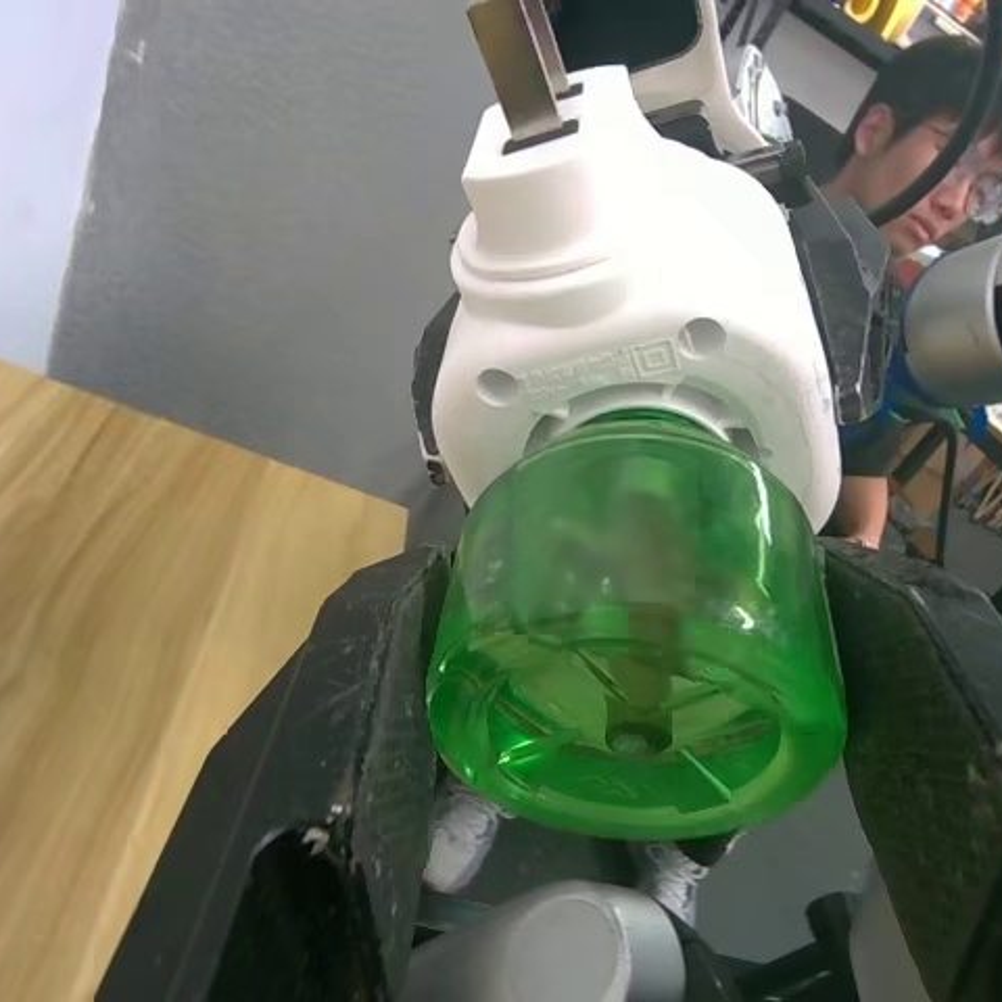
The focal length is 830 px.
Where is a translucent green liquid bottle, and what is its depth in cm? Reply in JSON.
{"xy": [633, 679], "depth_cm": 8.0}
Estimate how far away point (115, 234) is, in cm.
66.5
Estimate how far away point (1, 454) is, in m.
0.434
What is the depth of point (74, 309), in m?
0.692
